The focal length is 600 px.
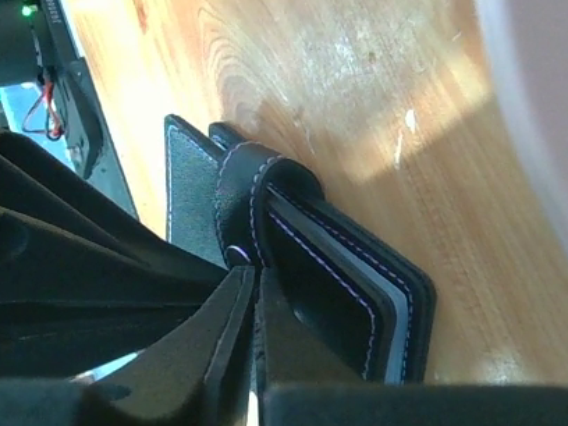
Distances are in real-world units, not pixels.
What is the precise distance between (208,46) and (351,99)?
7.7 cm

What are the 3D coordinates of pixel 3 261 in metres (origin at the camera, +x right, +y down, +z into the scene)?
(-0.048, 0.008, 0.101)

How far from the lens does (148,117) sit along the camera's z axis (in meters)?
0.27

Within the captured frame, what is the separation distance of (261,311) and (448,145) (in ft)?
0.15

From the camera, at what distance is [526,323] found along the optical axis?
105 millimetres

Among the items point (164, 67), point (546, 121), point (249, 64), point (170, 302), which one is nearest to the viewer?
point (546, 121)

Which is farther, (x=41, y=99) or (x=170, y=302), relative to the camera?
(x=41, y=99)

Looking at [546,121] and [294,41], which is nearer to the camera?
[546,121]

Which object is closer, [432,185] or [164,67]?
[432,185]

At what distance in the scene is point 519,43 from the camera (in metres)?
0.04

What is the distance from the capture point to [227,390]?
8.0 cm

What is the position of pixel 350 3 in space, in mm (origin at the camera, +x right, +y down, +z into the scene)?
(14, -44, 124)

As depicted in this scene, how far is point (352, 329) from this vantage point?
12.4cm

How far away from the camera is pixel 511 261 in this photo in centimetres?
10.4

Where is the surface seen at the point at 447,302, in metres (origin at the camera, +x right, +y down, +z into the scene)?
(0.033, 0.018, 0.122)

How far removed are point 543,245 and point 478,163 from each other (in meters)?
0.02

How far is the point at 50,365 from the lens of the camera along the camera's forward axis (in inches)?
4.59

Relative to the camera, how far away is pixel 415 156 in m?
0.12

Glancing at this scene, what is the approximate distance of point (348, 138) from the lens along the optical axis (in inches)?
5.39

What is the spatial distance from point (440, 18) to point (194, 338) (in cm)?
6.8

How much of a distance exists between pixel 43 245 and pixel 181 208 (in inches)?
2.98

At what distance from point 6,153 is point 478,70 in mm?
115

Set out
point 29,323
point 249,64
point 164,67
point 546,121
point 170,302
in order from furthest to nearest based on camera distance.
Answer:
point 164,67
point 249,64
point 170,302
point 29,323
point 546,121
